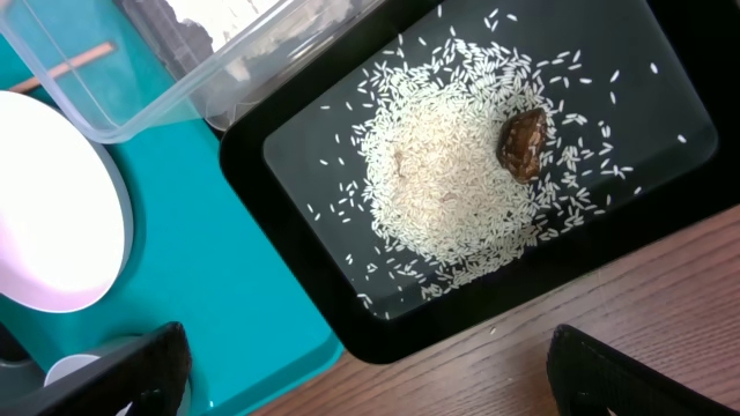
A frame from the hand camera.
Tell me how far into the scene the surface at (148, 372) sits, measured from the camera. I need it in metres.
approx. 0.078 metres

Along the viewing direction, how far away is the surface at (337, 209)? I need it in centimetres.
approx. 27.1 centimetres

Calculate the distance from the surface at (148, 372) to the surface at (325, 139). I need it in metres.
approx. 0.200 metres

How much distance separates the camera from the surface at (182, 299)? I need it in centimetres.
approx. 32.3 centimetres

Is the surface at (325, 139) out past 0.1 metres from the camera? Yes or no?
yes

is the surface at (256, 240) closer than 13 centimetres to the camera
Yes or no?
no

